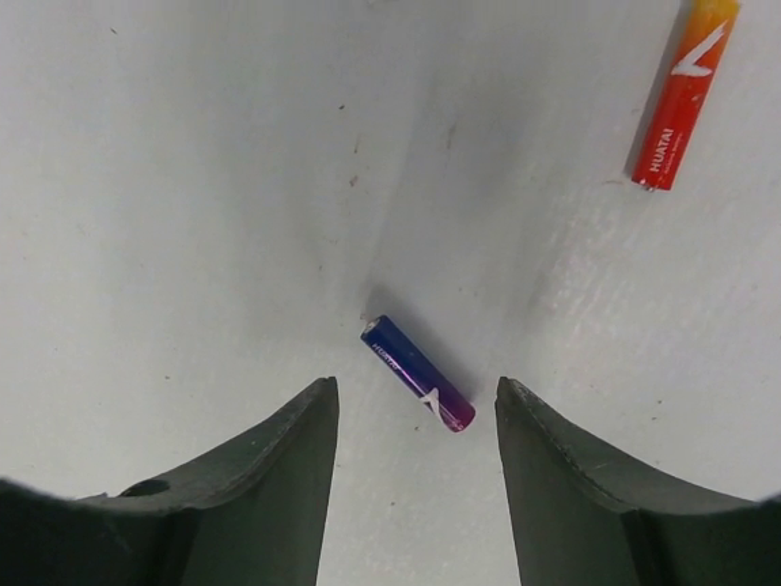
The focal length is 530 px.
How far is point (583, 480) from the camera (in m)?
0.078
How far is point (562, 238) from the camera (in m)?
0.149
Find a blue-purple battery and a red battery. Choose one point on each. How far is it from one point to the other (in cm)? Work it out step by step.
Blue-purple battery: pixel (417, 374), depth ≈ 15.9 cm
Red battery: pixel (682, 93), depth ≈ 12.5 cm
Difference in the image plane ≈ 9.4 cm
Depth difference = 15.9 - 12.5 = 3.4 cm
Total distance = √(difference in the image plane² + depth difference²) = √(9.4² + 3.4²) = 10.0 cm
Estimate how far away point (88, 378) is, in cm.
17.8
